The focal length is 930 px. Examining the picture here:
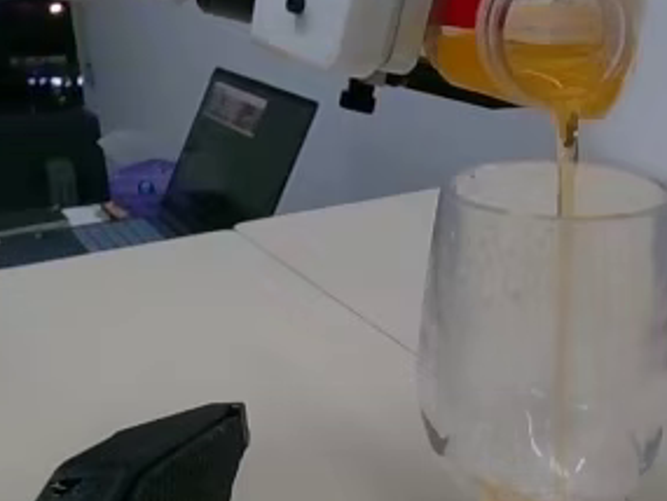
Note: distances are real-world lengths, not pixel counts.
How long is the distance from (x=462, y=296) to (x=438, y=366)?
0.87 inches

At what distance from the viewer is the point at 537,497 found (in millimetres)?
227

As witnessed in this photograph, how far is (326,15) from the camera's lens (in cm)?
24.4

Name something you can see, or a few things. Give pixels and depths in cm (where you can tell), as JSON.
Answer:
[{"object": "orange drink", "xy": [565, 228]}, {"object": "bottle", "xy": [537, 31], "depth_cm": 23.5}]

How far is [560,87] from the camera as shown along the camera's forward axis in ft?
0.78

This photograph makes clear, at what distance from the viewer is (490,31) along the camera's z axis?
239mm

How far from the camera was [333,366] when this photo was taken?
52.2cm

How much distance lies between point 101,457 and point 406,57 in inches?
7.68

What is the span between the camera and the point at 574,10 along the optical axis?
0.765 feet

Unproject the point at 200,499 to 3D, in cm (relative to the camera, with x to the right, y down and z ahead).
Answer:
(-1.2, 2.3, 8.7)

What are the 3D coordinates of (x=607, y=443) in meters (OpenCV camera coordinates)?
(0.068, 0.048, 0.224)

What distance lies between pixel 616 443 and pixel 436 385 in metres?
0.05

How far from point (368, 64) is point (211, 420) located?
0.17 metres

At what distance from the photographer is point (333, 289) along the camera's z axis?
649mm

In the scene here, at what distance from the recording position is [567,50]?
9.26 inches
